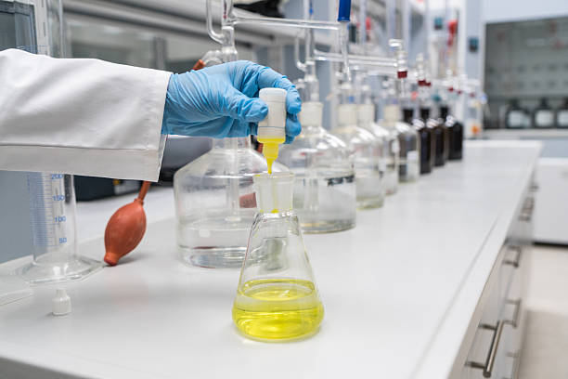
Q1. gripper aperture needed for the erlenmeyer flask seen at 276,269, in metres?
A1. 0.067m

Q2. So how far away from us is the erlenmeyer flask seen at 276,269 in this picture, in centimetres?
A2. 75.0cm

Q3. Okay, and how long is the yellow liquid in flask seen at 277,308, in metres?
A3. 0.082m

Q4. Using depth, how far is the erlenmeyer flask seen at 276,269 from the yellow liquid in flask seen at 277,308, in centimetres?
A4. 4.7cm

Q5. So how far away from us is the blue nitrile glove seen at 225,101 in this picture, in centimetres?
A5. 78.4cm

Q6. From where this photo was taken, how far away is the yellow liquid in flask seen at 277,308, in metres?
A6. 0.716m

